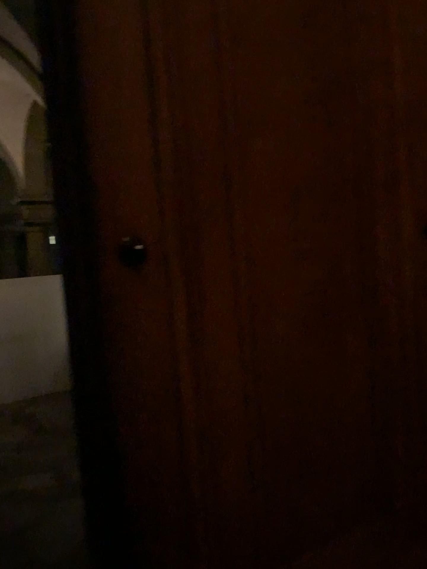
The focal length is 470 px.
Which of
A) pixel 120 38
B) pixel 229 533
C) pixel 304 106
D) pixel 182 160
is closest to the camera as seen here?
pixel 120 38

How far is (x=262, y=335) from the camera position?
119 centimetres

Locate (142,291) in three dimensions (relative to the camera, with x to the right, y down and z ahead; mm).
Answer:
(-144, 27, 973)

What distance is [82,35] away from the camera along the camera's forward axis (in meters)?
0.91

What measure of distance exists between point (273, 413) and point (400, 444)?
1.68 ft

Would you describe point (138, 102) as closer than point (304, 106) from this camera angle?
Yes

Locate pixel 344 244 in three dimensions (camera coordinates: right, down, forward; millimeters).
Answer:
(377, -96, 1348)

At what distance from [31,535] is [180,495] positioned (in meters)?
3.56

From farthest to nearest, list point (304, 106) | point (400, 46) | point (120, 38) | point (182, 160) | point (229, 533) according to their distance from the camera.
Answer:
point (400, 46), point (304, 106), point (229, 533), point (182, 160), point (120, 38)

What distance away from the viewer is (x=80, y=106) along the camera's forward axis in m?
0.92

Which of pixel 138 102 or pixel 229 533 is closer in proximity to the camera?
pixel 138 102

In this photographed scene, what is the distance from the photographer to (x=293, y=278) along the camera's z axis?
1.24 meters

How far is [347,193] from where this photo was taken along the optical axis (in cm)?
136

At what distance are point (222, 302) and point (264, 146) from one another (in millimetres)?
411

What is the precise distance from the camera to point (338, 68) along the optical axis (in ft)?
4.40

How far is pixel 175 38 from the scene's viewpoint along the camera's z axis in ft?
3.26

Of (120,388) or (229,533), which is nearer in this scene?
(120,388)

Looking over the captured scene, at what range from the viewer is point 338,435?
1.34 meters

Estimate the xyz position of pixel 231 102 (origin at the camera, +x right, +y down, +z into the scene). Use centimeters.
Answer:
(4, -42, 112)

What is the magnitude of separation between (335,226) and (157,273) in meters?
0.58

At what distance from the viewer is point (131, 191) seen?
95 centimetres

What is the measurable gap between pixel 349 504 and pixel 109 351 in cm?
89

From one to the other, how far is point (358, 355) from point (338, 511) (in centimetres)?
44
